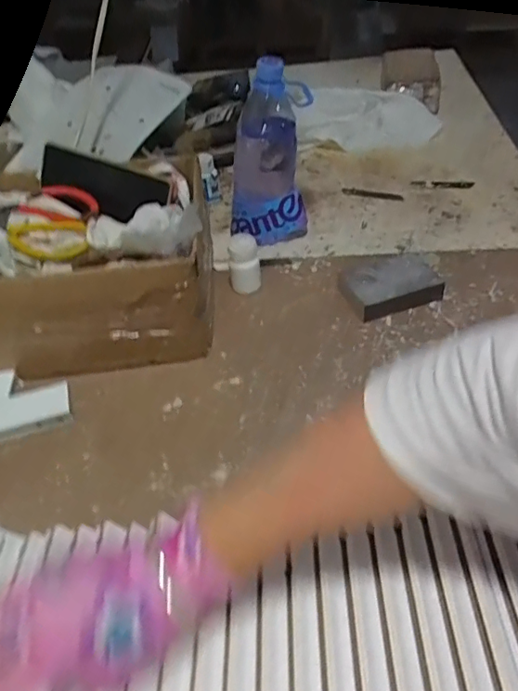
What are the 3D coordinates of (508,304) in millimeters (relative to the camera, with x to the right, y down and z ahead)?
(281, -47, 597)

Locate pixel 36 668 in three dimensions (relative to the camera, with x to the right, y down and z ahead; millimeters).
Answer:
(-120, 174, 286)

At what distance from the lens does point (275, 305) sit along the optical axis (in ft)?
2.158

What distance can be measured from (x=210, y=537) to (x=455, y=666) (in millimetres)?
196

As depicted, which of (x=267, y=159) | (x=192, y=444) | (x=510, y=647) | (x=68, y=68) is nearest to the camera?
(x=510, y=647)

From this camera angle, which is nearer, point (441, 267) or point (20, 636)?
point (20, 636)

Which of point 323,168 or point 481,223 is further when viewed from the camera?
point 323,168

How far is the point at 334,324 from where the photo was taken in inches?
23.84

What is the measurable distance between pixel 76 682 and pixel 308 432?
10.72 inches

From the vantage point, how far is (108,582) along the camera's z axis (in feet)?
1.011

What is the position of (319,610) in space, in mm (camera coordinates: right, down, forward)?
(39, 171, 343)

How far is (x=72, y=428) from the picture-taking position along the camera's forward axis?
1.695 feet

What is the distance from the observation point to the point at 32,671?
0.939 feet

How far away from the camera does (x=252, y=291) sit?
65.9 cm

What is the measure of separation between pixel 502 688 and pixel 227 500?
231 mm

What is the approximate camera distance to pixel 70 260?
0.613 meters

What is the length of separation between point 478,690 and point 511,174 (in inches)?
28.56

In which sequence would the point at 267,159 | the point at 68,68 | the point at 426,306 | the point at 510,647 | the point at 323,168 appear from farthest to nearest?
the point at 68,68, the point at 323,168, the point at 267,159, the point at 426,306, the point at 510,647

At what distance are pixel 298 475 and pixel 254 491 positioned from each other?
0.136ft

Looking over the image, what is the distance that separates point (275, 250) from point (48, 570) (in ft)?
1.738

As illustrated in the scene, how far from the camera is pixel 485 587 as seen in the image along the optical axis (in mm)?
344

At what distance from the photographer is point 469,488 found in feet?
0.918
